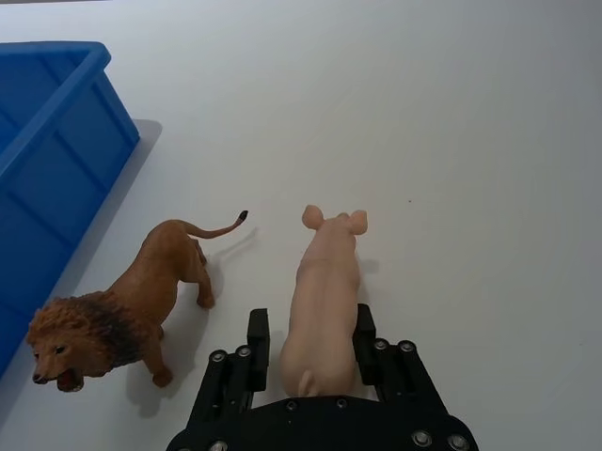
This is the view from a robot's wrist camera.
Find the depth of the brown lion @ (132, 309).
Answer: 5.9 in.
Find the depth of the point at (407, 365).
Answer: 5.3 in.
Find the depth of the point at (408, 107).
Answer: 11.0 in.
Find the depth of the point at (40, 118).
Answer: 8.0 in.
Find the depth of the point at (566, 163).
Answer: 9.1 in.
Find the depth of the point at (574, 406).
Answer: 6.2 in.
